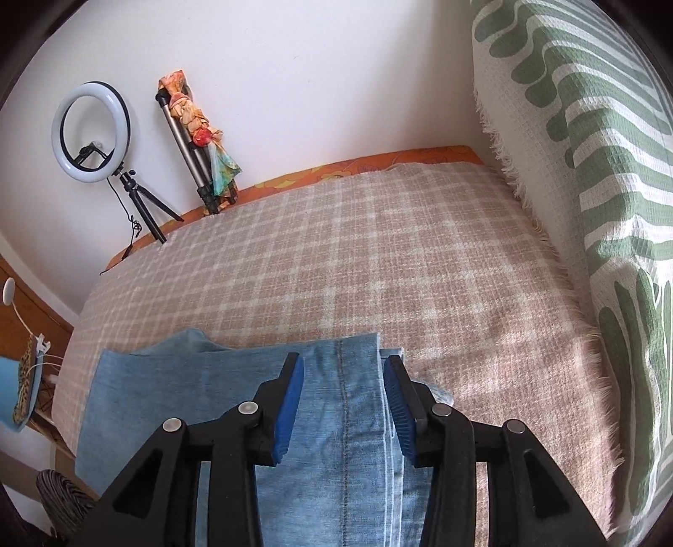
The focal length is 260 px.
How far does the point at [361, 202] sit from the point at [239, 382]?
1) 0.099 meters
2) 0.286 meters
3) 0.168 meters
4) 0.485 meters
2
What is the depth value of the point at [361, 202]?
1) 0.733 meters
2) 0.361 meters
2
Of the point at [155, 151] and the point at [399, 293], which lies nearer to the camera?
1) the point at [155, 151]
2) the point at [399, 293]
2
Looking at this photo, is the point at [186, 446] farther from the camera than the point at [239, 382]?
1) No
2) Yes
1
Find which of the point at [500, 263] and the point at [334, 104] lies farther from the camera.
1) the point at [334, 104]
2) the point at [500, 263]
1
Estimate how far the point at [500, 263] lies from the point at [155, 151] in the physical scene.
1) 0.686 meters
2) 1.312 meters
1
